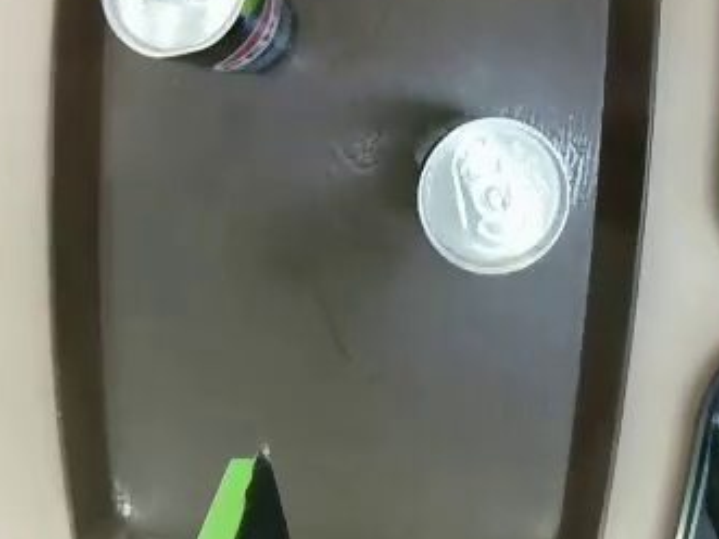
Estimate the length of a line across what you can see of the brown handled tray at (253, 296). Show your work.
True size ≈ 28.9 cm
Opposite edges: (52, 206), (639, 236)
Apparent size = √((639 − 52)² + (236 − 206)²) = 588 px
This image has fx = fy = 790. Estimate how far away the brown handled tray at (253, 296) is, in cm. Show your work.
Depth = focal length × true size ÷ apparent size = 790 × 28.9 ÷ 588 = 38.8 cm
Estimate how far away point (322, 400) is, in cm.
39.6
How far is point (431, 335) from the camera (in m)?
0.391
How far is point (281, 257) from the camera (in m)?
0.383
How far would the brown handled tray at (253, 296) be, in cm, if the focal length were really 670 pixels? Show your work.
Depth = focal length × true size ÷ apparent size = 670 × 28.9 ÷ 588 = 32.9 cm
